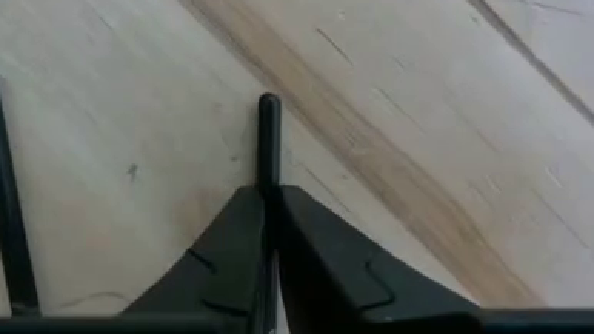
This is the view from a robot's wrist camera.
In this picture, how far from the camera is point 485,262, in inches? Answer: 4.5 in
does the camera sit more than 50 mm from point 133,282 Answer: yep
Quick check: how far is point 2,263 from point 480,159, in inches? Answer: 4.2 in
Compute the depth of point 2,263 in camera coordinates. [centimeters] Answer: 10.6 cm
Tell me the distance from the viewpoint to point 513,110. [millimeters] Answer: 110 mm
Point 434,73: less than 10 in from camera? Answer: yep
